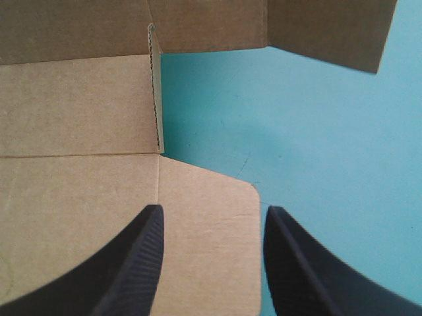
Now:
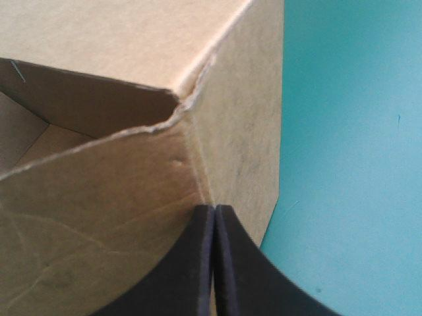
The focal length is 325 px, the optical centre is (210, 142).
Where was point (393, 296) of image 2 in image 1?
[332, 148]
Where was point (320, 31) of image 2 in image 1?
out of view
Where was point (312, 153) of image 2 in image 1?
[258, 73]
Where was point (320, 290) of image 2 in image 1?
[290, 160]
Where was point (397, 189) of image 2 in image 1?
[318, 84]
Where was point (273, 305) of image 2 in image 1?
on the gripper
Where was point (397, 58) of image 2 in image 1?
out of view
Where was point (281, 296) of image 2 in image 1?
on the gripper
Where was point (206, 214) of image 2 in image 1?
on the gripper
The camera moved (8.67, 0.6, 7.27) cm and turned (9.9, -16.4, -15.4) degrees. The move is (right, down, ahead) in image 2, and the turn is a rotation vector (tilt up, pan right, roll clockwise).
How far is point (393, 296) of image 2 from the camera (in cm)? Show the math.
Match in image 1: (332, 148)
Lens distortion: small
Corrected for the turn = (332, 148) rotated by (-9.9, 16.4, 15.4) degrees = (444, 264)
Disparity in x = 444 − 393 = 51 px
Pixels from centre = 444 − 210 = 234 px
Depth = (focal length × move right − pixels from centre × move ahead) / disparity = (325 × 8.67 − 234 × 7.27) / 51 = (2817.75 − 1701.18) / 51 = 1116.57 / 51 = 21.9 cm
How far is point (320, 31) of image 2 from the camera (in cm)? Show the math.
Match in image 1: out of view, so can't triangulate
Estimated depth ≈ 38.6 cm
